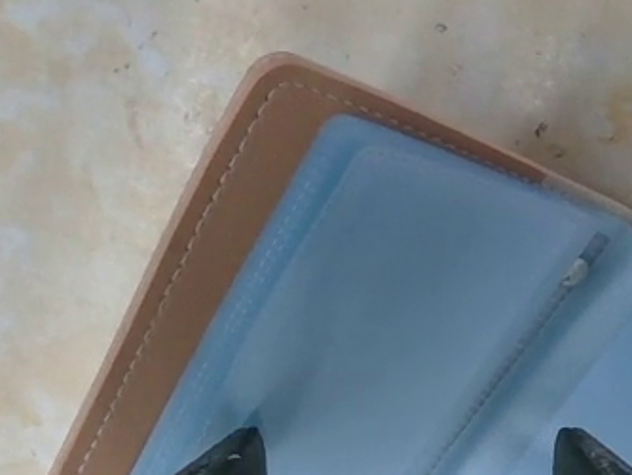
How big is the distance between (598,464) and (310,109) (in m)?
0.065

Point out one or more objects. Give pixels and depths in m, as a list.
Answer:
- card holder (424,306): 0.135 m

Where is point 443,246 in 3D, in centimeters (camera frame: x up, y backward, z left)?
(-0.1, -13.0, -2.0)

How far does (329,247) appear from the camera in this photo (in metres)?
0.123

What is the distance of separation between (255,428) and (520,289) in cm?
5.2

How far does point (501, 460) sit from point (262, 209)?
7.2 centimetres

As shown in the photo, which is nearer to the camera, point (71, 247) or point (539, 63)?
point (539, 63)

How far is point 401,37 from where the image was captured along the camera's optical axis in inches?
6.77

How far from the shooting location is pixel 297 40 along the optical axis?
18.1 centimetres

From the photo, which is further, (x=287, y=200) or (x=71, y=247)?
(x=71, y=247)

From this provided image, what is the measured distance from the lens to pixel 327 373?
0.451 feet

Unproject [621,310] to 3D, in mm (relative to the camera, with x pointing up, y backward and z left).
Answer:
(-12, -137, -53)

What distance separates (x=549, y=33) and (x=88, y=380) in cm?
14.2

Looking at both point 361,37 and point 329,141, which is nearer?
point 329,141

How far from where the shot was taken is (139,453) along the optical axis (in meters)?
0.135

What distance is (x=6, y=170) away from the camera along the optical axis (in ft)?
0.708

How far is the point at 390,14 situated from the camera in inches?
6.77

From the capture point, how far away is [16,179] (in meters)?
0.215
